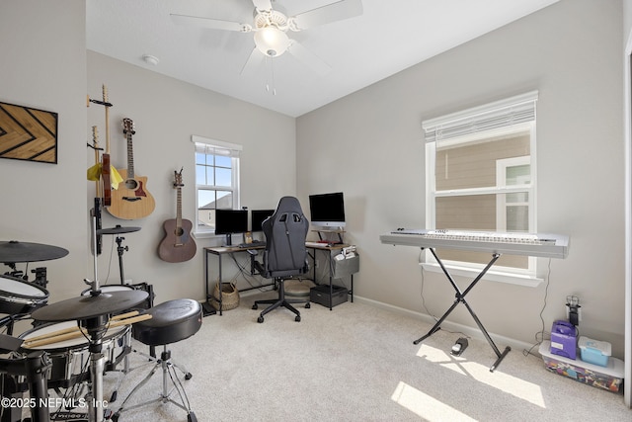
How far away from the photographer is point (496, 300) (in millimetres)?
2463

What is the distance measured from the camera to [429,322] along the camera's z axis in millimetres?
2904

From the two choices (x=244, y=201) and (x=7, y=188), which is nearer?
(x=7, y=188)

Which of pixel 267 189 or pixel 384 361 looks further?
pixel 267 189

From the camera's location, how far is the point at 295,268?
3.19 metres

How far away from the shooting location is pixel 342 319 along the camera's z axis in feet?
9.95

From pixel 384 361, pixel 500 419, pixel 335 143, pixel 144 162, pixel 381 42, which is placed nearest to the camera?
pixel 500 419

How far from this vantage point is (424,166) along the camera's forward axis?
9.75ft

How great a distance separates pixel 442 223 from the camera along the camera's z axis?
2.94 metres

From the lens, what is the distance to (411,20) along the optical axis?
2.33m

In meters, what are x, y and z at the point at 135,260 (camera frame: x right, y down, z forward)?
(-2.03, 0.56, 3.01)

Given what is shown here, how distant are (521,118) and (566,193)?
2.38 ft

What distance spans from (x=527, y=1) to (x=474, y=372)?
2936mm

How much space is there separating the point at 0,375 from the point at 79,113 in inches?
68.9

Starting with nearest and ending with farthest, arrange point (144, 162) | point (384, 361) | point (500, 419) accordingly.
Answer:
point (500, 419) → point (384, 361) → point (144, 162)

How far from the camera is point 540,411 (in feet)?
5.32

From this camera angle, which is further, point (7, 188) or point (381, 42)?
point (381, 42)

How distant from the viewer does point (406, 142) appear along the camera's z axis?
312cm

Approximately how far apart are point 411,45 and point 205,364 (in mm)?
3472

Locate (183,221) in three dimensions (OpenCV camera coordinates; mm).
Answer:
(-1631, 133, 3277)

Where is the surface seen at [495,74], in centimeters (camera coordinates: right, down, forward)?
(166, -126, 247)

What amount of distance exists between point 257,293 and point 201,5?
3.49m

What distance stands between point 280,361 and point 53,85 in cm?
263
